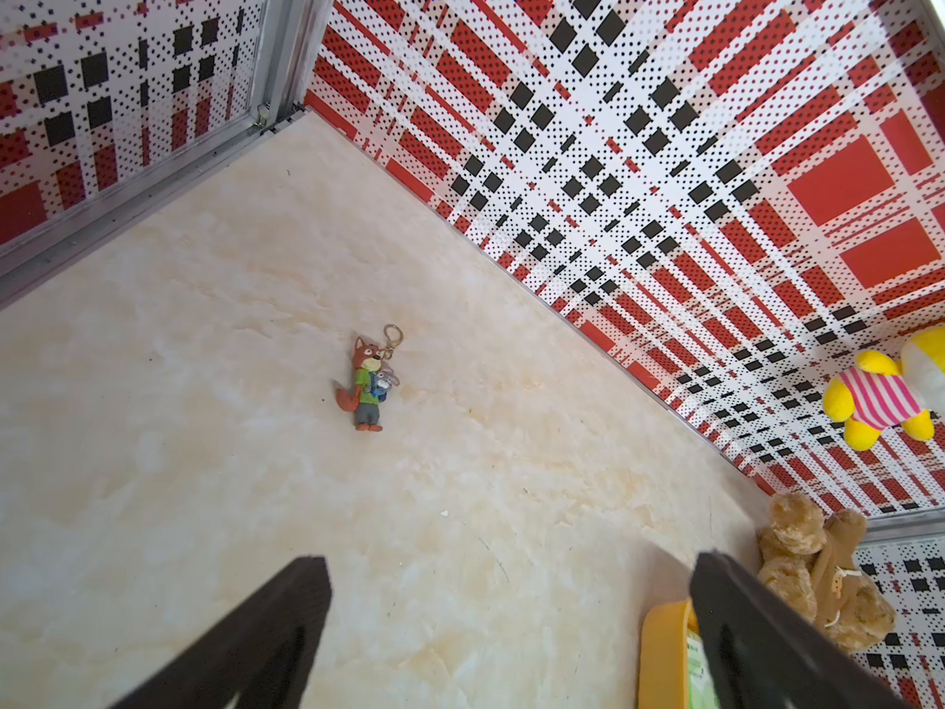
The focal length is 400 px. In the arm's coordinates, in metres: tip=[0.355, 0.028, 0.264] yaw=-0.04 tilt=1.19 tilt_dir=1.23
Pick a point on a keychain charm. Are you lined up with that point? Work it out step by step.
Keychain charm: at (368, 382)
Going straight down, the gripper lands at: (276, 624)
Offset right in the picture: about 0.018 m
Offset up in the picture: about 0.168 m
Picture right, in the arm's axes = (cos(yaw), sin(yaw)) = (cos(-0.04), sin(-0.04)) = (0.999, -0.040)
Picture up, in the arm's axes = (-sin(yaw), cos(yaw)) = (0.040, 0.999)
Move = offset right * picture right + offset up * picture up = 0.018 * (0.999, -0.040) + 0.168 * (0.040, 0.999) = (0.025, 0.167) m
Target = tip + move = (0.355, 0.028) + (0.025, 0.167) = (0.380, 0.195) m
Length of the move = sqrt(0.025^2 + 0.167^2) = 0.169 m
Lined up (within 0.02 m)? 0.169 >= 0.02, so no
